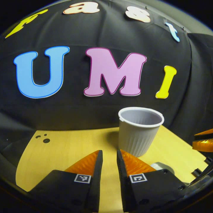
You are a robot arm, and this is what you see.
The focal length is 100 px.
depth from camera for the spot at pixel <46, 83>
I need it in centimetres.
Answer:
38.8
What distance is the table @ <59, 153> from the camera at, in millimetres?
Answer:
383
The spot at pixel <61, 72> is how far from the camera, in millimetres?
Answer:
391
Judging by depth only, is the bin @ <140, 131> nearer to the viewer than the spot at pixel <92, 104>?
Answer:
Yep
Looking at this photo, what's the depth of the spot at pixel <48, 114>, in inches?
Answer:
18.7
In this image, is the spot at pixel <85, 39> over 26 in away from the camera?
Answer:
Nope
